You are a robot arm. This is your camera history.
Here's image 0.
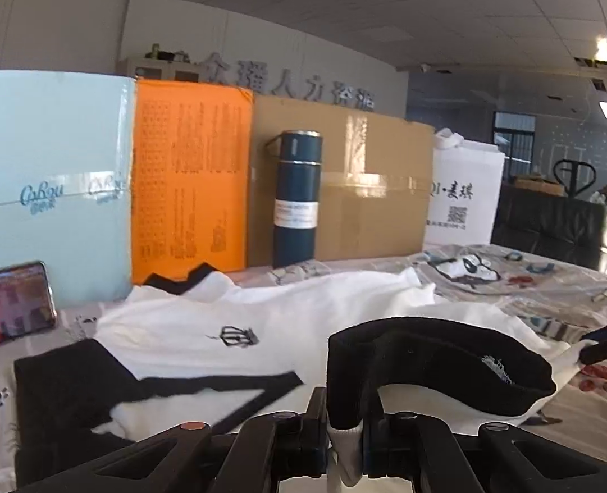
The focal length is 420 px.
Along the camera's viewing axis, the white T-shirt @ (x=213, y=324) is 15 inches out.
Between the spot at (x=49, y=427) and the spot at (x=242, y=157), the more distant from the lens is the spot at (x=242, y=157).
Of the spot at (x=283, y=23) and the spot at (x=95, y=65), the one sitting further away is the spot at (x=283, y=23).
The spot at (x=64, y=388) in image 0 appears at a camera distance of 10 inches.
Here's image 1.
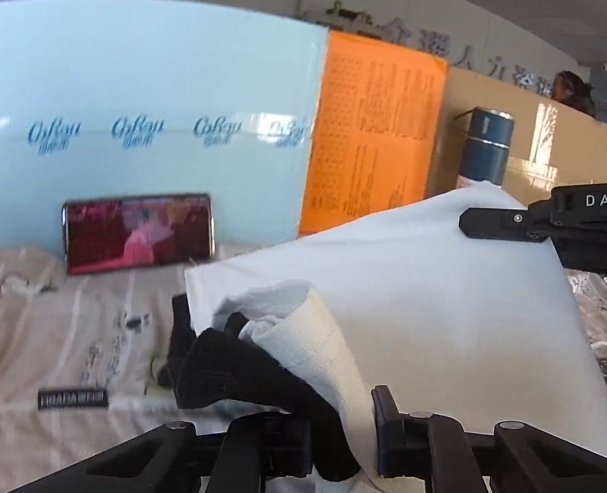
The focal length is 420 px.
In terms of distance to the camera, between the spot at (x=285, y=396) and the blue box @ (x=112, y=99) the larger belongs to the blue box @ (x=112, y=99).
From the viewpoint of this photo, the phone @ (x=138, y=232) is 16 inches away.
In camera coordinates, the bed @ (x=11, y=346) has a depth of 9 inches.
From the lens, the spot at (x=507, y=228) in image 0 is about 73 inches away.
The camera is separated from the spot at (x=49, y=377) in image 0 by 10 inches.
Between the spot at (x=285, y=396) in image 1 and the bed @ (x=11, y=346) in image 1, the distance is 9 inches.
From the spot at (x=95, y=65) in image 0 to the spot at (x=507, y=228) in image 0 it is 147 inches.
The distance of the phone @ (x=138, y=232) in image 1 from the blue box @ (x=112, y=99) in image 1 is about 5 inches.
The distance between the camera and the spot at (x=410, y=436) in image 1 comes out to 4 inches.
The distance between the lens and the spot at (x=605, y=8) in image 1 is 107 inches.
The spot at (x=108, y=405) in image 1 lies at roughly 8 inches from the camera.
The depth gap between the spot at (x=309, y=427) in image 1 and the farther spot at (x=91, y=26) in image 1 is 9 inches.
